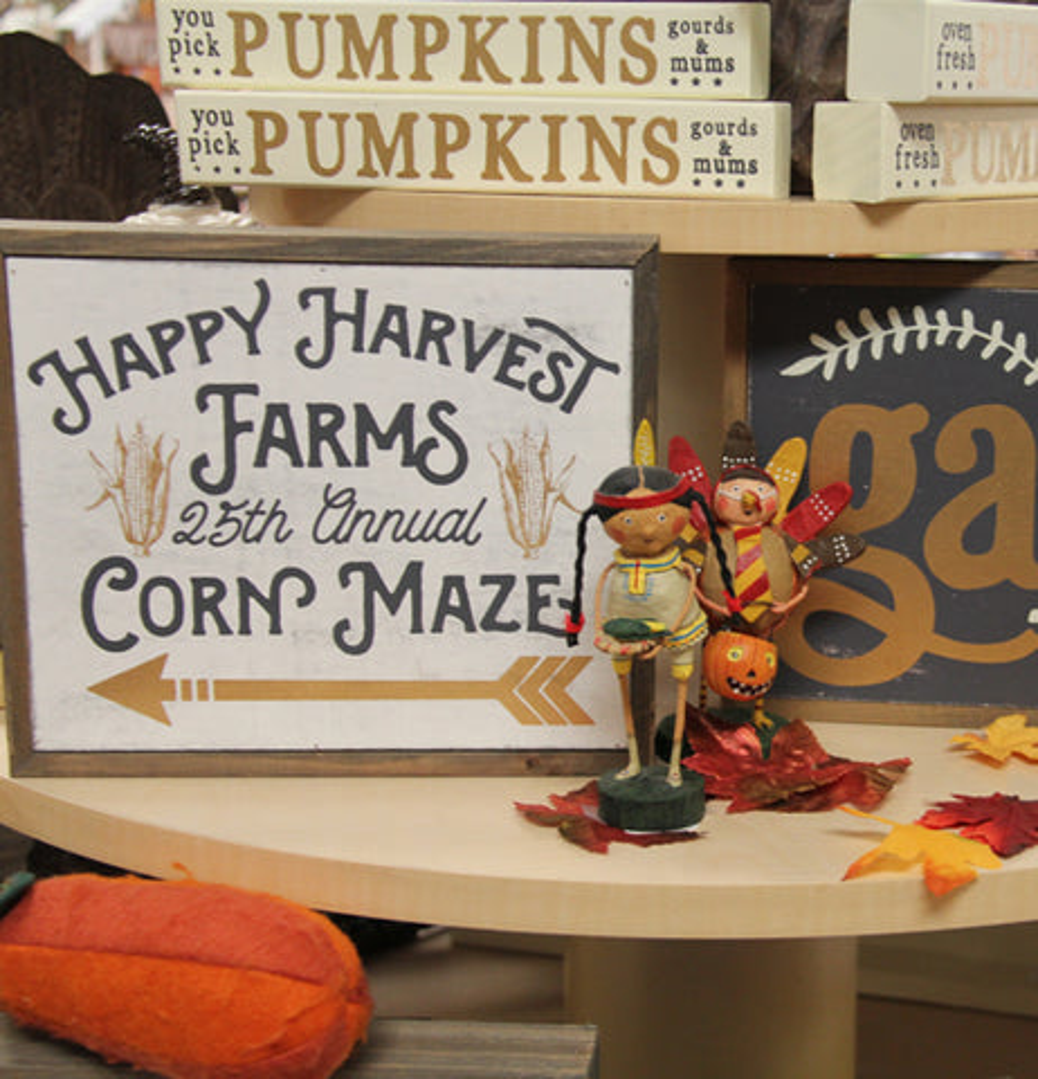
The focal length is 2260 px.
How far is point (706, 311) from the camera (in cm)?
142.0
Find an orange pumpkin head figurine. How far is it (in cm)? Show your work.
Location: (740, 666)
Edges: (704, 648), (774, 682)
Size in pixels = √((774 − 704)² + (682 − 648)²) = 78 px
True size ≈ 4.2 cm
Distance = focal length × true size ÷ size in pixels = 2260 × 4.2 ÷ 78 = 121.7 cm
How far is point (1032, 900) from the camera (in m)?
1.111
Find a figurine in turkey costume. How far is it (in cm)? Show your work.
Location: (758, 556)
Edges: (749, 428), (756, 722)
Size in pixels = √((756 − 749)² + (722 − 428)²) = 294 px
True size ≈ 16.1 cm
Distance = focal length × true size ÷ size in pixels = 2260 × 16.1 ÷ 294 = 123.8 cm
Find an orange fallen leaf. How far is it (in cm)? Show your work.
Location: (924, 853)
Edges: (841, 808), (1000, 864)
Size in pixels = √((1000 − 841)² + (864 − 808)²) = 169 px
True size ≈ 8.3 cm
Distance = focal length × true size ÷ size in pixels = 2260 × 8.3 ÷ 169 = 111.0 cm
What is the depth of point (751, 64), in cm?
122.0
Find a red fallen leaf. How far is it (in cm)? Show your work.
Location: (782, 769)
Edges: (686, 758), (888, 787)
Size in pixels = √((888 − 686)² + (787 − 758)²) = 204 px
True size ≈ 11.0 cm
Distance = focal length × true size ÷ size in pixels = 2260 × 11.0 ÷ 204 = 121.9 cm
